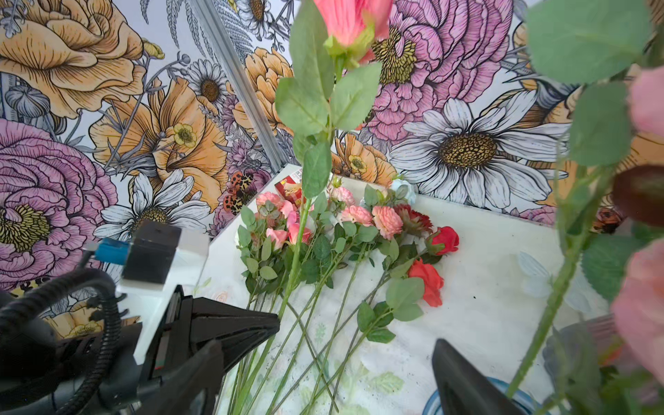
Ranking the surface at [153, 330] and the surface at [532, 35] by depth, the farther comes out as the surface at [153, 330].
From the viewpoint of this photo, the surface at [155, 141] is 22.9 inches away.
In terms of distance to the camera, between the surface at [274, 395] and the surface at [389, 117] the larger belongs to the surface at [389, 117].
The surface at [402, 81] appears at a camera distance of 18.0 inches.
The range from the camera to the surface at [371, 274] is 19.7 inches.
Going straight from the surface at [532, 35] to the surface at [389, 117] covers 17.5 inches.
